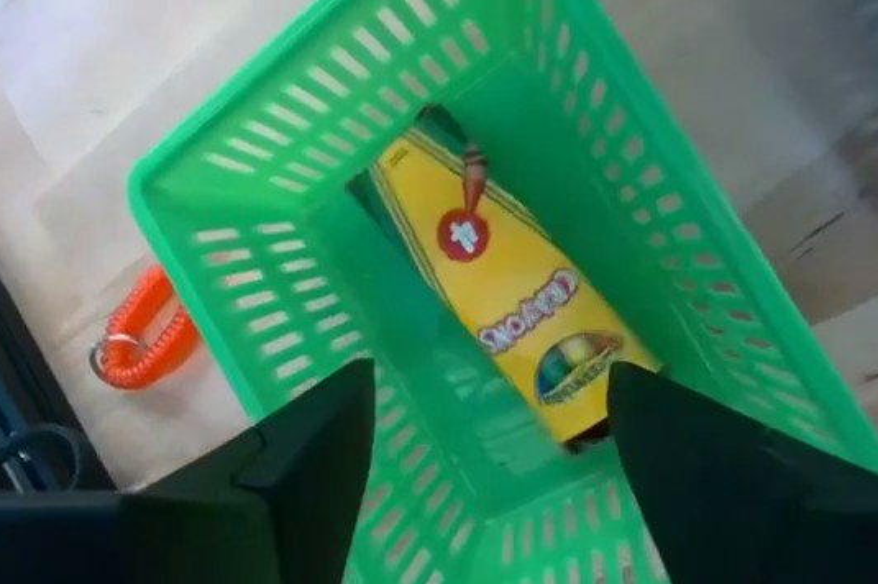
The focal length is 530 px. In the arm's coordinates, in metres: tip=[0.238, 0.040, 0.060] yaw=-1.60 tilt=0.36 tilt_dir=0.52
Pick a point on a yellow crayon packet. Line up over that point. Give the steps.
Yellow crayon packet: at (503, 292)
Going straight down, the gripper lands at: (503, 357)
Offset right in the picture ≈ 0.000 m
Offset up in the picture ≈ 0.018 m
Picture right, in the arm's axes = (cos(yaw), sin(yaw)) = (cos(-1.60), sin(-1.60)) = (-0.029, -1.000)
Picture up, in the arm's axes = (-sin(yaw), cos(yaw)) = (1.000, -0.029)
Move = offset right × picture right + offset up × picture up = 0.000 × (-0.029, -1.000) + 0.018 × (1.000, -0.029) = (0.018, -0.001) m
New position = tip + move = (0.238, 0.040) + (0.018, -0.001) = (0.256, 0.039) m
Length of the move = √(0.018² + (-0.001)²) = 0.018 m
Lined up before the move (within 0.02 m)? 0.018 < 0.02, so yes
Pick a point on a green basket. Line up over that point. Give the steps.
Green basket: at (238, 110)
Going straight down, the gripper lands at: (503, 357)
Offset right in the picture ≈ -0.059 m
Offset up in the picture ≈ 0.061 m
Picture right, in the arm's axes = (cos(yaw), sin(yaw)) = (cos(-1.60), sin(-1.60)) = (-0.029, -1.000)
Picture up, in the arm's axes = (-sin(yaw), cos(yaw)) = (1.000, -0.029)
Move = offset right × picture right + offset up × picture up = -0.059 × (-0.029, -1.000) + 0.061 × (1.000, -0.029) = (0.063, 0.057) m
New position = tip + move = (0.238, 0.040) + (0.063, 0.057) = (0.301, 0.097) m
Length of the move = √(0.063² + 0.057²) = 0.085 m
Lined up before the move (within 0.02 m)? 0.085 ≥ 0.02, so no
